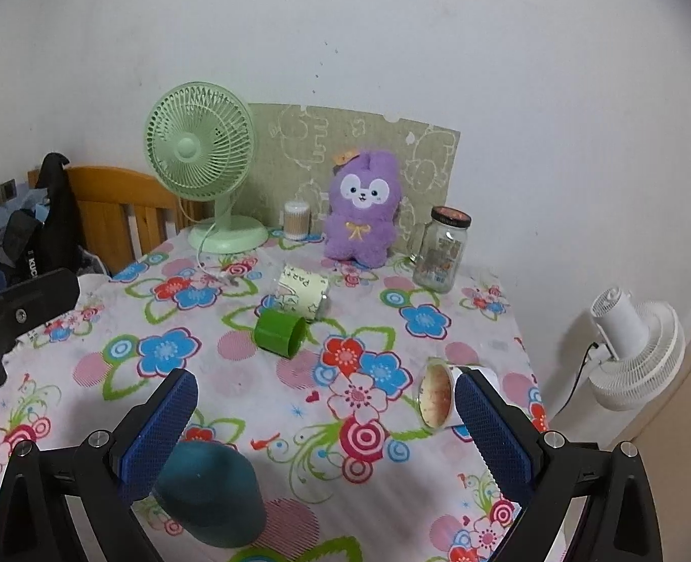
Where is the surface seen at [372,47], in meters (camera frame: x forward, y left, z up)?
(0.487, -0.060, 0.458)

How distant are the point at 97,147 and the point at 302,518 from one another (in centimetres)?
106.4

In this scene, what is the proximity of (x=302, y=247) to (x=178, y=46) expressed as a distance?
60.4cm

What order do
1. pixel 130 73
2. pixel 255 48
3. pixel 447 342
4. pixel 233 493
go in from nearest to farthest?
1. pixel 233 493
2. pixel 447 342
3. pixel 255 48
4. pixel 130 73

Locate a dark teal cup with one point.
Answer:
[208,491]

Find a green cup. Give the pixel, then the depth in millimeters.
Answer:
[279,333], 346 millimeters

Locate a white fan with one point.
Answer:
(634, 347)

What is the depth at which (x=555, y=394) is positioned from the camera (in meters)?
0.790

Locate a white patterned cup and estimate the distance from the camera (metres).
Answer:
(438, 402), 0.327 metres

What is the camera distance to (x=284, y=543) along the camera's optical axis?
0.591ft

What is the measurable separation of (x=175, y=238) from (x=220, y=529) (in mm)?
608

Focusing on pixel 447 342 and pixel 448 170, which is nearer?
pixel 447 342

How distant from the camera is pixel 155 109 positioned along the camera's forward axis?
40.6cm

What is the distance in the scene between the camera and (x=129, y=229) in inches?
30.99

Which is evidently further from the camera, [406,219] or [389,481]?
[406,219]

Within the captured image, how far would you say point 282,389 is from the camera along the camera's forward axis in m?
0.325

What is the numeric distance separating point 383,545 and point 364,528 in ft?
0.075

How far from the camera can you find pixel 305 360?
1.207 feet

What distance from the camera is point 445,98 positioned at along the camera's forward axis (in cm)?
51.4

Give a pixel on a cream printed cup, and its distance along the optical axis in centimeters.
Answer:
(303, 289), 40.5 centimeters

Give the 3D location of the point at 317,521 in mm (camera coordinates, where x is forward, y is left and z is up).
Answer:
(202, 20, -201)

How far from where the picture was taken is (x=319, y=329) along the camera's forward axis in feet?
1.382
